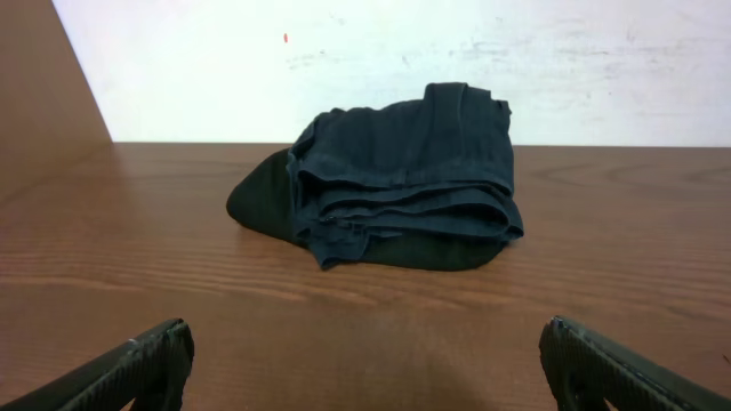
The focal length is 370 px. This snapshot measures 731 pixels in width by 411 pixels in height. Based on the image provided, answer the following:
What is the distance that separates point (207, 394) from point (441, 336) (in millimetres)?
177

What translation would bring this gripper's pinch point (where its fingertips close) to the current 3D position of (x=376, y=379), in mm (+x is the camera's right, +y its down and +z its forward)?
(6, 90, 169)

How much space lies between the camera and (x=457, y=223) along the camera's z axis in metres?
0.355

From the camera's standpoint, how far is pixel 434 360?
0.906 ft

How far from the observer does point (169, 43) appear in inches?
22.58

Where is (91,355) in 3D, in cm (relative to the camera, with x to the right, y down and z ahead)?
(-21.8, 11.8, 28.9)

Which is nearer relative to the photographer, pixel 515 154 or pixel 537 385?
pixel 537 385

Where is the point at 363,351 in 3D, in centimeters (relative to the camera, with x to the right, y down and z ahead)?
(-0.4, 11.1, 28.5)

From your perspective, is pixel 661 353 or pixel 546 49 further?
pixel 546 49

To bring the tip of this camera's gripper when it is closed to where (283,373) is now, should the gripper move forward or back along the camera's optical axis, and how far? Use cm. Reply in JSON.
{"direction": "forward", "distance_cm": 17.5}

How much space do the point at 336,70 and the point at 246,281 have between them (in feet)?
1.169

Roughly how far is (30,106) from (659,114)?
934 millimetres

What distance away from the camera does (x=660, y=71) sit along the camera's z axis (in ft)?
1.695

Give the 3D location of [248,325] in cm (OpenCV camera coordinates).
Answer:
(-10.1, 10.0, 30.9)

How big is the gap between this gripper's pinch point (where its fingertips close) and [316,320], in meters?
0.229

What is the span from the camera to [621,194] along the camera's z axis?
0.459 m

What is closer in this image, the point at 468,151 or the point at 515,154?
the point at 468,151

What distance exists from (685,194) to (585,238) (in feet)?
0.596

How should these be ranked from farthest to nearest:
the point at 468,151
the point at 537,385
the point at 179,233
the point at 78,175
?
1. the point at 78,175
2. the point at 179,233
3. the point at 468,151
4. the point at 537,385

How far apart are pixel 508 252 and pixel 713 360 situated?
16.6 cm

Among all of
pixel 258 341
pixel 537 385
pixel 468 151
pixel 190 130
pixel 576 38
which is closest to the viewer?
pixel 537 385

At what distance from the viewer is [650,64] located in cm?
51.3

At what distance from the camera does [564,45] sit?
512 mm

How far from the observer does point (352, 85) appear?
57.4cm

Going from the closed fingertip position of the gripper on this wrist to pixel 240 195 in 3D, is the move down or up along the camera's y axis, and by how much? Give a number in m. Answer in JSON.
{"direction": "up", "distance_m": 0.045}

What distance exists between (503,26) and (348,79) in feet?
0.755

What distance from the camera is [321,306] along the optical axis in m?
0.325
